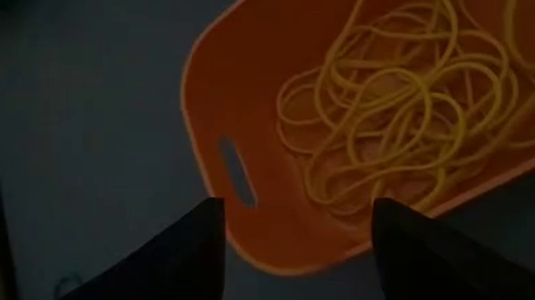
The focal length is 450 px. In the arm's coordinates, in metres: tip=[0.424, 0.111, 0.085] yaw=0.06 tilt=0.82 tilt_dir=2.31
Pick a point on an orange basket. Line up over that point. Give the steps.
Orange basket: pixel (421, 82)
Where the gripper would land: (412, 229)
Gap right in the image ≈ 0.016 m
Gap up in the image ≈ 0.052 m
Image right, in the arm's axes = (cos(yaw), sin(yaw)) = (cos(0.06), sin(0.06)) = (0.998, 0.060)
Image up, in the arm's axes = (-sin(yaw), cos(yaw)) = (-0.060, 0.998)
Move = gap right × image right + gap up × image up = 0.016 × (0.998, 0.060) + 0.052 × (-0.060, 0.998) = (0.013, 0.053) m
New position = tip + move = (0.424, 0.111) + (0.013, 0.053) = (0.437, 0.164) m
Length of the move = √(0.013² + 0.053²) = 0.055 m
Lined up before moving (within 0.02 m)? 0.055 ≥ 0.02, so no
